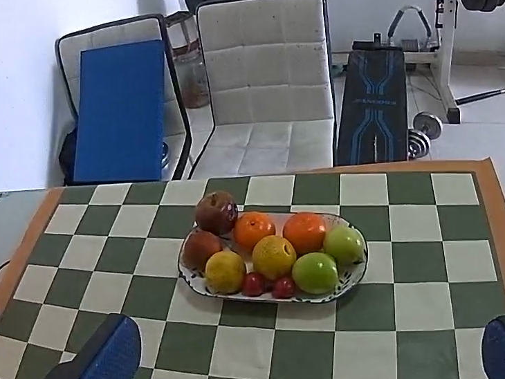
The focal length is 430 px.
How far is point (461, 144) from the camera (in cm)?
191.9
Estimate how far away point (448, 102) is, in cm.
211.6
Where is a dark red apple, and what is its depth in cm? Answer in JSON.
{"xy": [214, 212], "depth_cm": 61.6}
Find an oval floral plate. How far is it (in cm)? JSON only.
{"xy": [349, 272], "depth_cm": 59.8}
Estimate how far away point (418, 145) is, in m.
1.791
